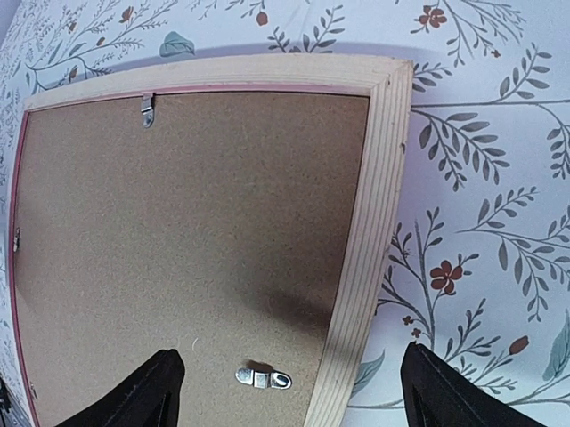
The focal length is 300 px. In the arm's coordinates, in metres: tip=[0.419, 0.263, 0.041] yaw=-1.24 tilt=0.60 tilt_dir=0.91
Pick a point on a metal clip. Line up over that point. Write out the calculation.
Metal clip: at (262, 380)
Going straight down, the gripper lands at: (306, 347)
Gap right in the image ≈ -0.020 m
Gap up in the image ≈ -0.018 m
Image right, in the arm's axes = (cos(yaw), sin(yaw)) = (cos(-1.24), sin(-1.24)) = (0.325, -0.946)
Image up, in the arm's axes = (-sin(yaw), cos(yaw)) = (0.946, 0.325)
Move = gap right · image right + gap up · image up = -0.020 · (0.325, -0.946) + (-0.018) · (0.946, 0.325) = (-0.024, 0.013) m
New position = tip + move = (0.419, 0.263) + (-0.024, 0.013) = (0.395, 0.276) m
Distance to move = √((-0.024)² + 0.013²) = 0.027 m
Lined up before the move (within 0.02 m)? 0.027 ≥ 0.02, so no
